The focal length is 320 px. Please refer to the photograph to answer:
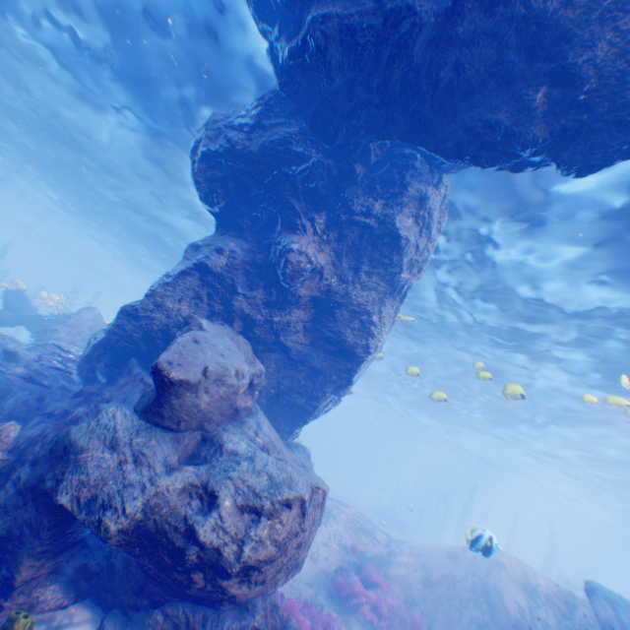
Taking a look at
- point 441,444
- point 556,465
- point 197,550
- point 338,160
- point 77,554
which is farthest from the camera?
point 441,444

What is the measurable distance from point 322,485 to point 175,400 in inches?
142

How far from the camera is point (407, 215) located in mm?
8641

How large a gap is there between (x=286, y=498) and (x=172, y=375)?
8.86ft

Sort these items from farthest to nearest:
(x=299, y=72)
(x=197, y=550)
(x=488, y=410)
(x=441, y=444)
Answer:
(x=441, y=444), (x=488, y=410), (x=299, y=72), (x=197, y=550)

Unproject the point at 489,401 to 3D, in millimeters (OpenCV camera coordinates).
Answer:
(14041, 6921, 25312)

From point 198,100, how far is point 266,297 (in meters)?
8.61

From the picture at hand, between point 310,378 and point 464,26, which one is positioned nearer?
point 464,26

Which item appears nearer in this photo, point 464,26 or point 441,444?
point 464,26

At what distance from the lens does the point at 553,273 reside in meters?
11.4

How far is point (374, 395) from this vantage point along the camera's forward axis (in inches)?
1626

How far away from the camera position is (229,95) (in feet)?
35.2

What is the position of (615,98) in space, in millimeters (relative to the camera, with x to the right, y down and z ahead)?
(4154, -2985, 4352)

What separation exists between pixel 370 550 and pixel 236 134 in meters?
14.9

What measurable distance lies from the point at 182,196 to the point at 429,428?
42.7 meters

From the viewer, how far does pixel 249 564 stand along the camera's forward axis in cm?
451

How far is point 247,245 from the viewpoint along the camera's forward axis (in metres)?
8.56

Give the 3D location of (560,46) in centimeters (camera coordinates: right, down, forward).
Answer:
(335, -366, 430)

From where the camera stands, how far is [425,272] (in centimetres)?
1450

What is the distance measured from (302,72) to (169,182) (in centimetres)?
1363

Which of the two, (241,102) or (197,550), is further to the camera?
(241,102)

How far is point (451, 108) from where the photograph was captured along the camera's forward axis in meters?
5.63

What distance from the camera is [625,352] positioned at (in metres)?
13.5
